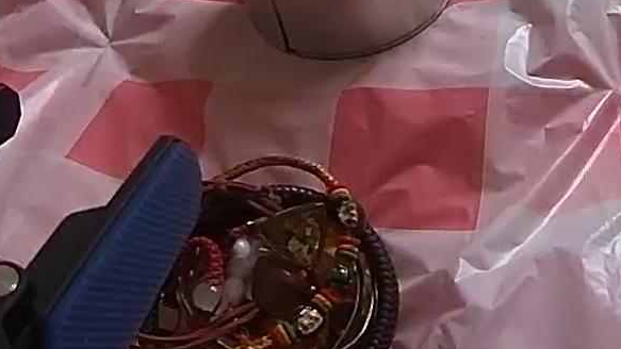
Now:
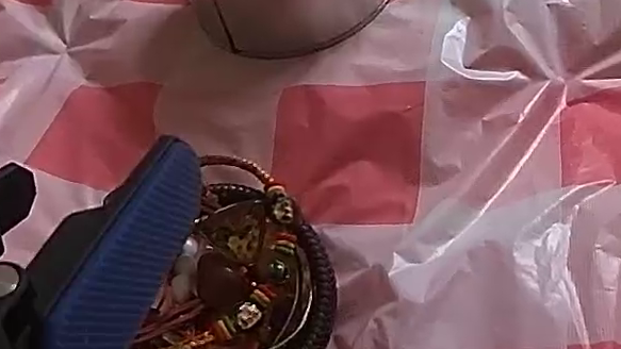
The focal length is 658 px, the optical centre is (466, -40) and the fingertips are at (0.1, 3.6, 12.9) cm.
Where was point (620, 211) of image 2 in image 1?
out of view
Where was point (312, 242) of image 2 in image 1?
[375, 246]
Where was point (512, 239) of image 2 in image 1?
[581, 246]
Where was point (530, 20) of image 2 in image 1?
[592, 29]
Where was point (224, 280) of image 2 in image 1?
[281, 283]
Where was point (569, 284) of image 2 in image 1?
out of view
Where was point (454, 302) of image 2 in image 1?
[523, 309]
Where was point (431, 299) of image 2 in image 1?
[500, 306]
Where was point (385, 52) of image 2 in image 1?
[446, 57]
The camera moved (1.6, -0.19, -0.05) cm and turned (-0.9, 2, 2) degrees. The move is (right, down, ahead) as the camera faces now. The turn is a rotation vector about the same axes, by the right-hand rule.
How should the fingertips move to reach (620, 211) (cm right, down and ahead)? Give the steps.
Match in image 1: out of view, so can't triangulate
Depth by eye ≈ 17.8 cm
Right of the camera ≈ 4.5 cm
Down from the camera ≈ 7.3 cm
Offset = (right, down, depth) - fingertips = (4.5, 7.3, 17.8) - (0.1, 3.6, 12.9) = (4.4, 3.7, 4.9) cm
Would the fingertips close on that exact spot? no
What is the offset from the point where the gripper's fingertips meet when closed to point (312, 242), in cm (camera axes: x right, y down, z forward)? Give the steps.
Match in image 1: (375, 246)
Lens distortion: too large to triangulate
Depth by eye ≈ 17.8 cm
Right of the camera ≈ -4.6 cm
Down from the camera ≈ 8.3 cm
Offset = (right, down, depth) - fingertips = (-4.6, 8.3, 17.8) - (0.1, 3.6, 12.9) = (-4.7, 4.7, 4.9) cm
Would the fingertips close on that exact spot? no
